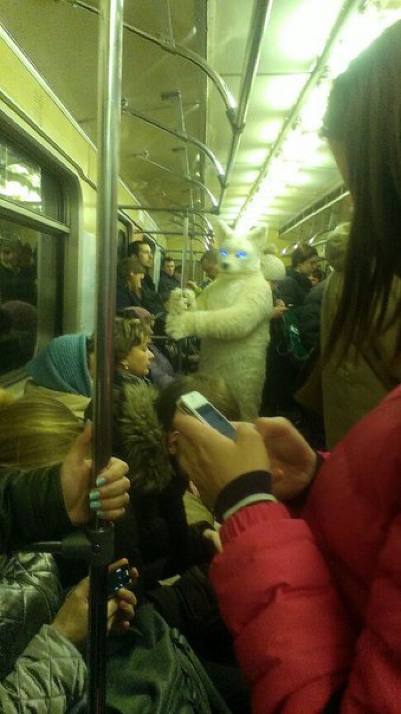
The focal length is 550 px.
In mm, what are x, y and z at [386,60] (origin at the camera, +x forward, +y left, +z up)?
(641, -216, 344)

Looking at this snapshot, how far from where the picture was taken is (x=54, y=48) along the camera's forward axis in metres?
2.55

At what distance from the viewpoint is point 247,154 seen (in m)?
5.23

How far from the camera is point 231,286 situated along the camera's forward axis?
120 inches

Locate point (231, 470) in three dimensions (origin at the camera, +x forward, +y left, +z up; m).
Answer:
(0.69, -0.04, -0.14)

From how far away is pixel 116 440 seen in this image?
5.03 ft

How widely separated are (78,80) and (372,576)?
9.90 ft

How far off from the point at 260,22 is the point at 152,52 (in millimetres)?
949

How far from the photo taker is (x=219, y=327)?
2.90 meters

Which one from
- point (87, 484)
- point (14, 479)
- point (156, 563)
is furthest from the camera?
point (156, 563)

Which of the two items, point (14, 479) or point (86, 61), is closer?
point (14, 479)

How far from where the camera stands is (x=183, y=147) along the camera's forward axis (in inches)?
167

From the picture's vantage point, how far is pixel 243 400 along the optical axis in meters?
3.07

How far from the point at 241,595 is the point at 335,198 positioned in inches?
261

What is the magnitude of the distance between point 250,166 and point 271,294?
308 centimetres

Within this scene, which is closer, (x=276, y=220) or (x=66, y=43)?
(x=66, y=43)

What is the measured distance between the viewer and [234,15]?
2438 mm

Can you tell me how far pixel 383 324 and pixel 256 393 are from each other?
242 centimetres

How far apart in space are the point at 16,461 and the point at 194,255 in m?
6.42

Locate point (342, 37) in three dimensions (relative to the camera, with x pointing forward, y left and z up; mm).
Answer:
(2348, -603, 1358)

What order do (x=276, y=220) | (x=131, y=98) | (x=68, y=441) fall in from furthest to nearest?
(x=276, y=220), (x=131, y=98), (x=68, y=441)

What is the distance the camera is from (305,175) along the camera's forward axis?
609 centimetres

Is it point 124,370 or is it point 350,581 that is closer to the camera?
point 350,581
